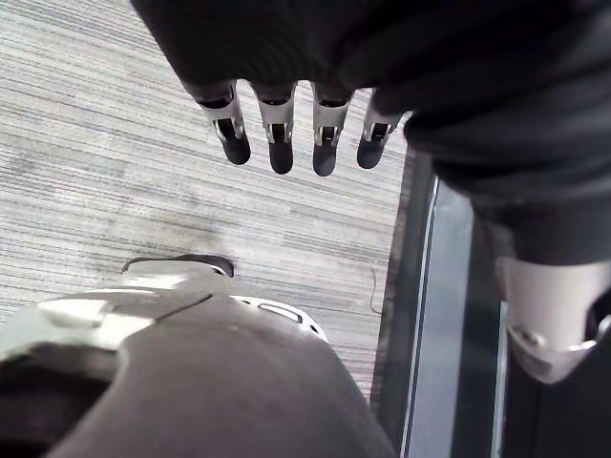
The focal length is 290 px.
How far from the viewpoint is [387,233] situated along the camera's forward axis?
705mm

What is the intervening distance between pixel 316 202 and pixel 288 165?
49.0 cm

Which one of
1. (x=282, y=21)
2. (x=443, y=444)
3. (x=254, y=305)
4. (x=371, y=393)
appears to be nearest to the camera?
(x=282, y=21)

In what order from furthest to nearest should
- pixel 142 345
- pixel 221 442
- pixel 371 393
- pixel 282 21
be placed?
pixel 371 393 → pixel 142 345 → pixel 221 442 → pixel 282 21

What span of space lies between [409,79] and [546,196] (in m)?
0.039

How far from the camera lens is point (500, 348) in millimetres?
604

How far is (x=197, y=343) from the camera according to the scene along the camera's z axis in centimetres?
12.3

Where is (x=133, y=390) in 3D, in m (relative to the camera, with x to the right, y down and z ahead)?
(-0.060, 0.050, 0.096)

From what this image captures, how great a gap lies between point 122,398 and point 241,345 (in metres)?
0.045

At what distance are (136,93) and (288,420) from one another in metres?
0.660

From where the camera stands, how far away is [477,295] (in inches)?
23.66

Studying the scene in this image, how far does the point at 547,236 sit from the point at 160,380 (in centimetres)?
12.3

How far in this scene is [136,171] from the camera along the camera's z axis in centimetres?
54.9

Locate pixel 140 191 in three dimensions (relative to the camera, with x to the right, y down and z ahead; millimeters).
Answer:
(-326, -87, 548)

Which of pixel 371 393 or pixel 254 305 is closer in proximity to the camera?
pixel 254 305

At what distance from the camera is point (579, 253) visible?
0.071m

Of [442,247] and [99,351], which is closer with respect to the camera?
[99,351]

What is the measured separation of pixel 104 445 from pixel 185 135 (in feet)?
1.974

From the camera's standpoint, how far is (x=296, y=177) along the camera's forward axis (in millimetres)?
646

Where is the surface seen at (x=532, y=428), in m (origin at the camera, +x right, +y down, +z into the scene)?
(0.456, 0.402, 0.613)

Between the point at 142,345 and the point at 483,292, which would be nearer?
the point at 142,345

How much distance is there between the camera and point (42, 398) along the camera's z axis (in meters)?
0.108

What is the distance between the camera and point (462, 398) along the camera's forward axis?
0.569m
